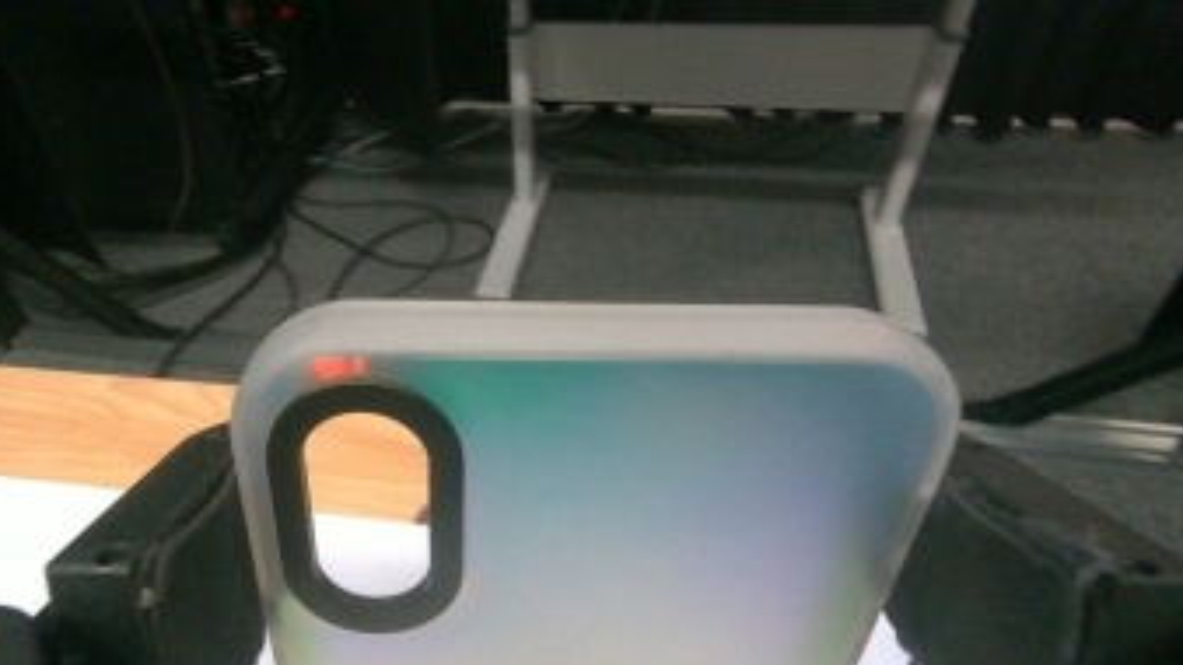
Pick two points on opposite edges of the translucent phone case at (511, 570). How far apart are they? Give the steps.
True span ≈ 6.6 cm
Opposite edges: (257, 570), (897, 570)
Span in pixels = 897 - 257 = 640 px
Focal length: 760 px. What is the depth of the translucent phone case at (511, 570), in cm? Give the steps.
Distance = focal length × true span / span in pixels = 760 × 6.6 / 640 = 7.8 cm
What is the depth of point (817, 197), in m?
1.702
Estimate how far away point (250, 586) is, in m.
0.081
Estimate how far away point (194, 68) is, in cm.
132.9
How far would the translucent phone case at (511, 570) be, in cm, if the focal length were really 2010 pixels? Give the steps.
Distance = focal length × true span / span in pixels = 2010 × 6.6 / 640 = 20.7 cm
